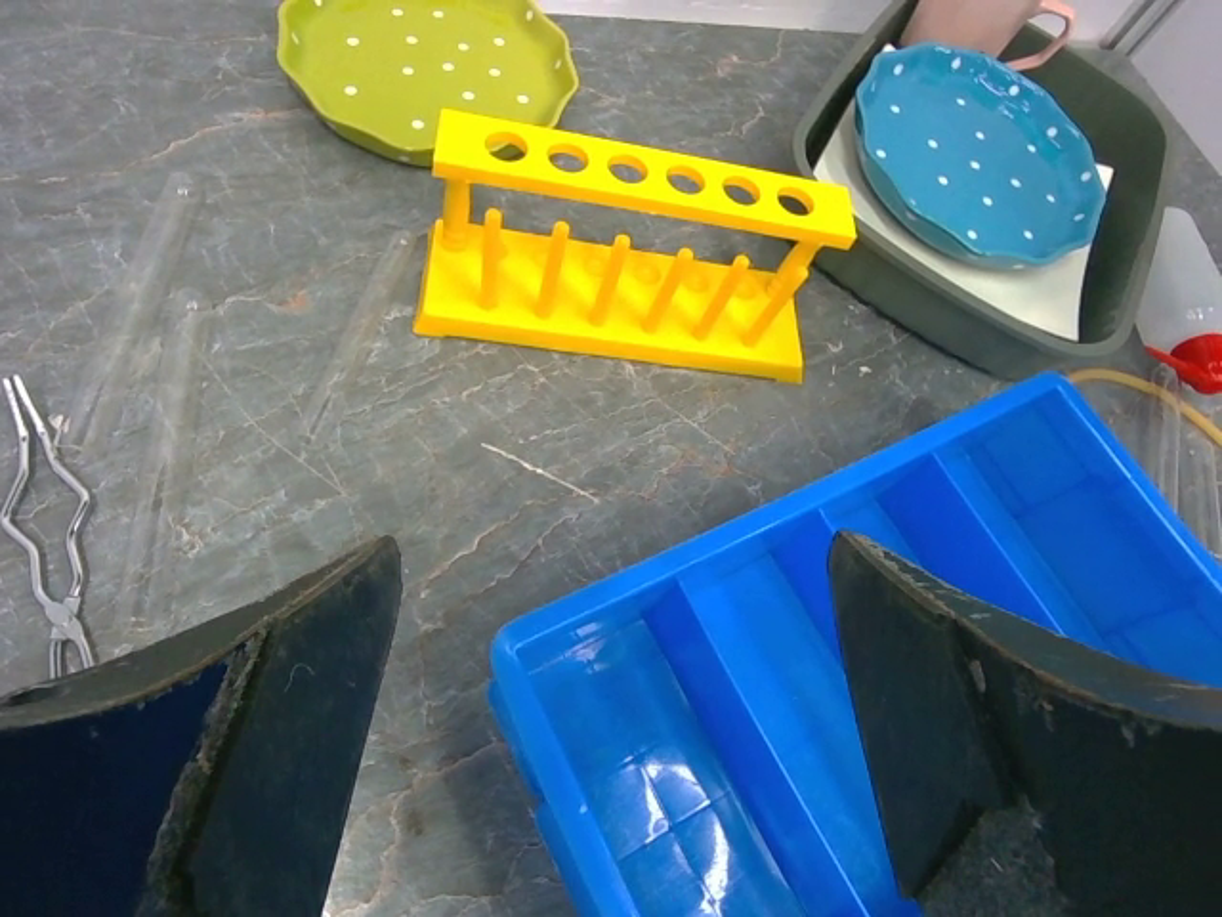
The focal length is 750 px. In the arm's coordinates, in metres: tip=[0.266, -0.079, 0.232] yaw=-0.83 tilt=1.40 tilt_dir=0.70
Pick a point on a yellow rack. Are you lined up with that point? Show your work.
Yellow rack: at (554, 291)
Spot straight below the gripper: (532, 699)
Offset right in the picture ≈ 0.005 m
Offset up in the picture ≈ 0.230 m
Picture right, in the arm's axes = (cos(yaw), sin(yaw)) = (cos(-0.83), sin(-0.83)) = (0.675, -0.738)
Picture up, in the arm's axes = (-sin(yaw), cos(yaw)) = (0.738, 0.675)
Move = offset right × picture right + offset up × picture up = 0.005 × (0.675, -0.738) + 0.230 × (0.738, 0.675) = (0.173, 0.152) m
Goal = tip + move = (0.266, -0.079) + (0.173, 0.152) = (0.439, 0.073) m
Length of the move = √(0.173² + 0.152²) = 0.230 m
Lined up (within 0.02 m)? 0.230 ≥ 0.02, so no
